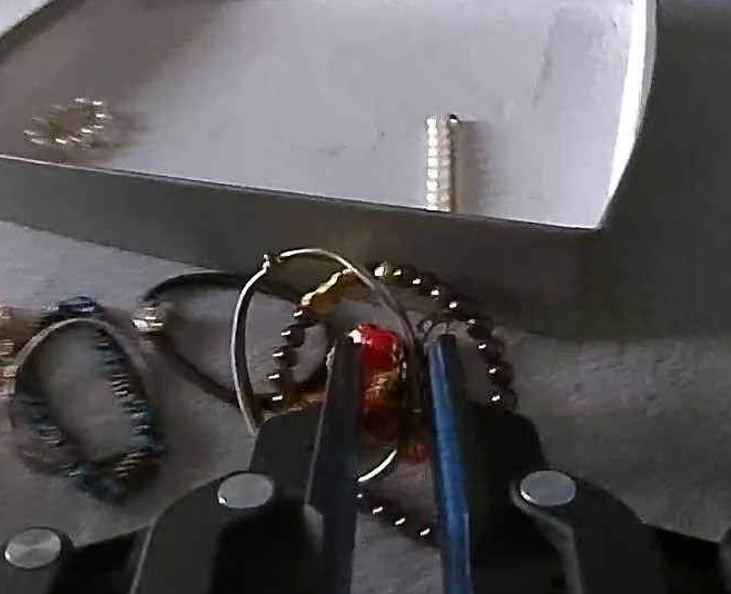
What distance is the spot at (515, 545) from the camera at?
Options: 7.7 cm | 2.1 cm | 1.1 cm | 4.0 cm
7.7 cm

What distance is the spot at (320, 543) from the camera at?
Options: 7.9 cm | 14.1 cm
7.9 cm

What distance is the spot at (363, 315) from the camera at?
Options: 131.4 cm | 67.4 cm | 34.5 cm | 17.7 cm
17.7 cm

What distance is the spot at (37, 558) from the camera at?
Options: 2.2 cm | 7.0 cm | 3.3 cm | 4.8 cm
7.0 cm

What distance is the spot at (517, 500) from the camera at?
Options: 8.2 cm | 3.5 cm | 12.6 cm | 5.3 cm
8.2 cm

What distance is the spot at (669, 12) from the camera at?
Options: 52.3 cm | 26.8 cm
26.8 cm

